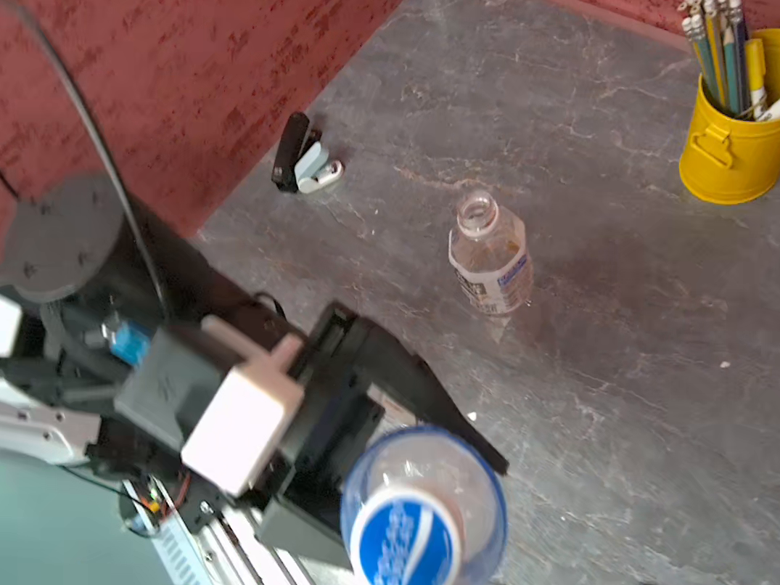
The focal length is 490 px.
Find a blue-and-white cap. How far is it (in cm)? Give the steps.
Pixel: (405, 546)
Endpoints: (355, 520), (458, 571)
Size in pixels = sqrt((458 - 355)**2 + (571 - 520)**2) = 115 px
True size ~ 2.8 cm
Depth = focal length * true size / size in pixels = 490 * 2.8 / 115 = 11.9 cm
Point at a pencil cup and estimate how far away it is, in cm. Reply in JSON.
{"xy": [733, 153], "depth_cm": 44.0}
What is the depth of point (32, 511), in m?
0.674
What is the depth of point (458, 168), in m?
0.631
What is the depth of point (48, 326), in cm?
23.1
